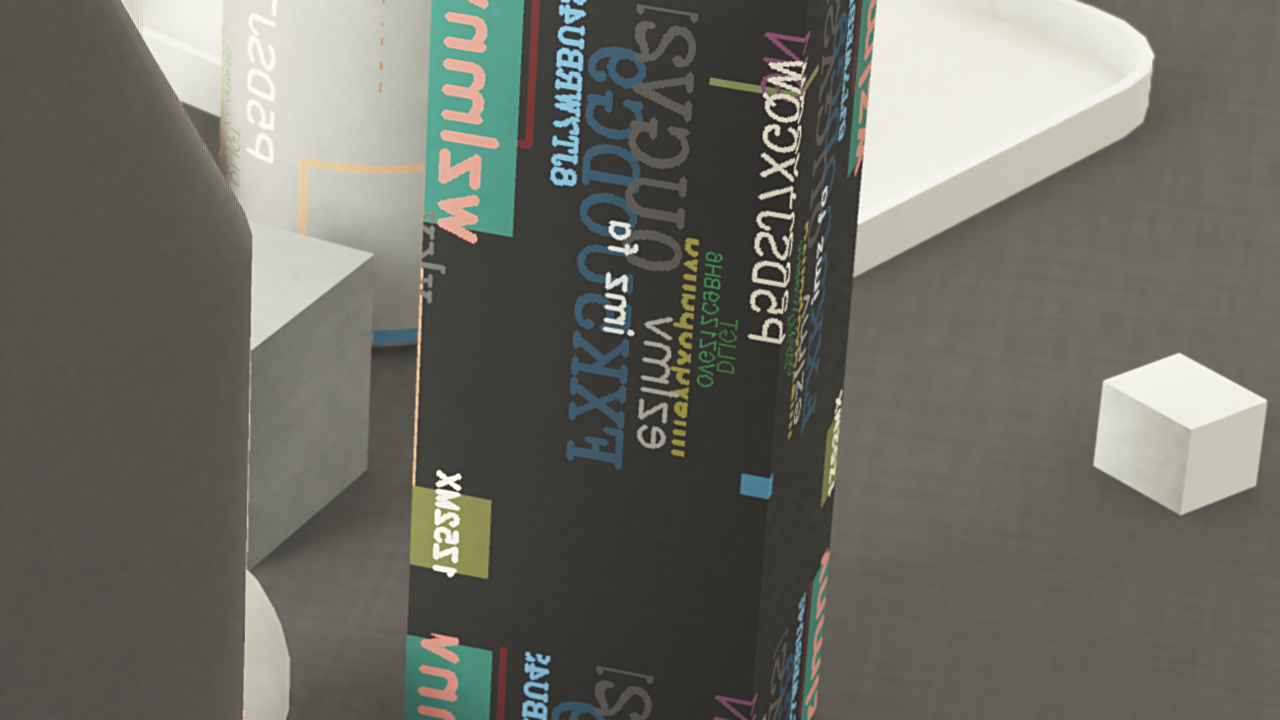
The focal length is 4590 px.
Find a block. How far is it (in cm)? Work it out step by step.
Location: (1180, 433)
Edges: (1102, 392), (1256, 475)
Apparent size = √((1256 − 1102)² + (475 − 392)²) = 175 px
Real size ≈ 4.2 cm
Distance = focal length × real size / apparent size = 4590 × 4.2 / 175 = 110.2 cm
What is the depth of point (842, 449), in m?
1.095
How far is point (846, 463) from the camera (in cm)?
108.9
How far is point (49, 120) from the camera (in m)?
0.612
